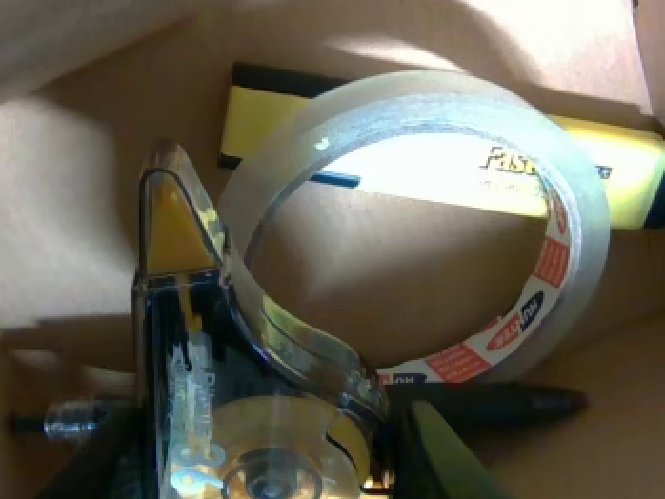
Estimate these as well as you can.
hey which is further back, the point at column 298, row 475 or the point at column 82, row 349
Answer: point at column 82, row 349
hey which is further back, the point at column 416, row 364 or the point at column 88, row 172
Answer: point at column 416, row 364
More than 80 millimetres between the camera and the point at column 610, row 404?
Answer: yes
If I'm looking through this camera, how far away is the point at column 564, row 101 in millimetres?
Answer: 161
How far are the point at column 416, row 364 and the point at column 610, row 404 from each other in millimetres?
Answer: 49
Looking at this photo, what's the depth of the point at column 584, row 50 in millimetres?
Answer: 157
